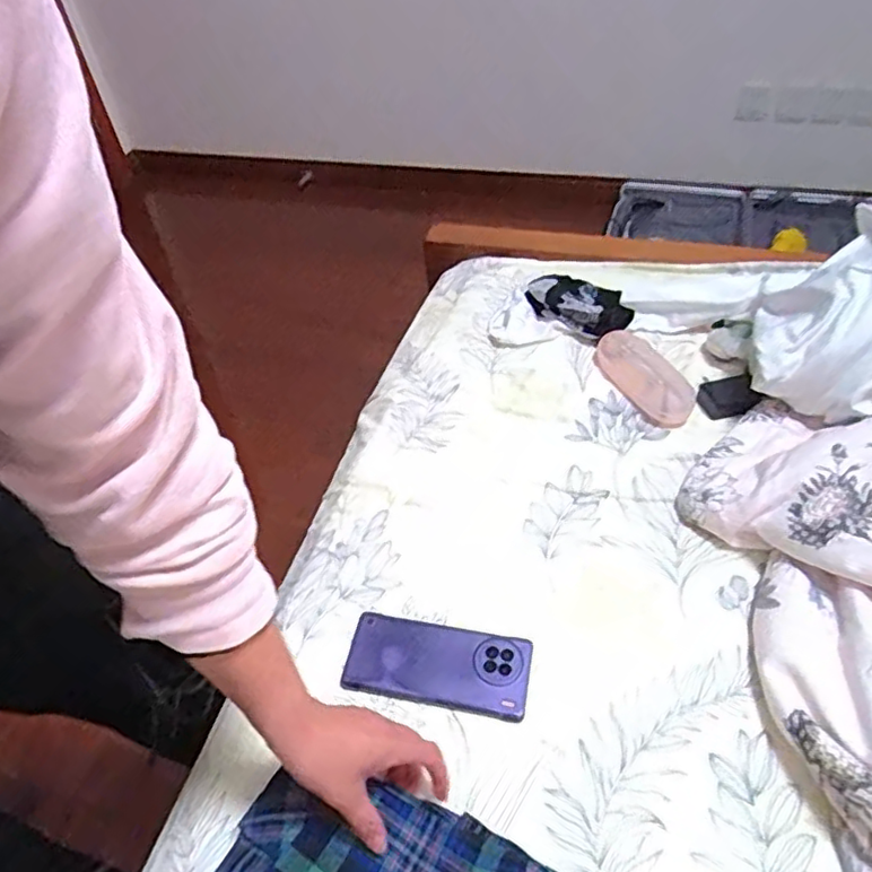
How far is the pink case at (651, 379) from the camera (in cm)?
84.3
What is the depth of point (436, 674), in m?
0.610
